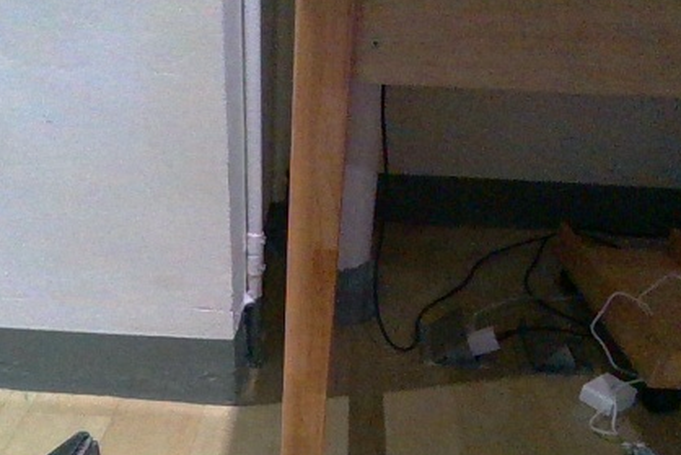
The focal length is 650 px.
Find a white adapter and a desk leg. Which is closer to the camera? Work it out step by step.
White adapter: at (605, 390), depth ≈ 95.3 cm
Desk leg: at (320, 113), depth ≈ 42.3 cm
Comparison: 42.3 < 95.3
Closer: desk leg
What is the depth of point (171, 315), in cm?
84.7
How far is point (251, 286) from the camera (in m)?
0.89
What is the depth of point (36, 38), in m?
0.66
